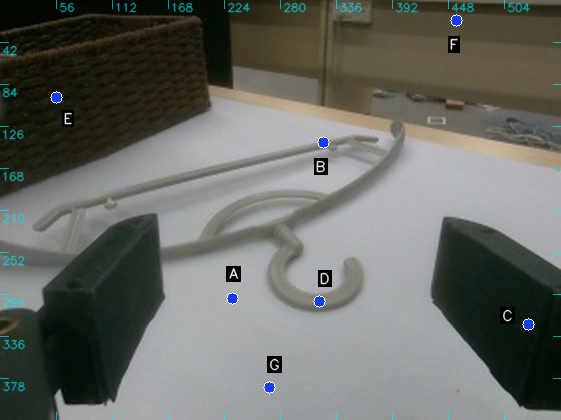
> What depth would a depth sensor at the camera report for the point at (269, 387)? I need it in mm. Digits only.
201
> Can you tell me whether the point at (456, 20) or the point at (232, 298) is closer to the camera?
point at (232, 298)
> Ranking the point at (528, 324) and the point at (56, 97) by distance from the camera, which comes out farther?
point at (56, 97)
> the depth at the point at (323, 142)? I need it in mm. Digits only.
421
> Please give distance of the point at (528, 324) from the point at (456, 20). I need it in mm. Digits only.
1623
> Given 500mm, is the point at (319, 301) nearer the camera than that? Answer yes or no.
Yes.
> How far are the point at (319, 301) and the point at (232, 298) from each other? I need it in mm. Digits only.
58
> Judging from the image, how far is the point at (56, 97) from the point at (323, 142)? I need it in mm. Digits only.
282
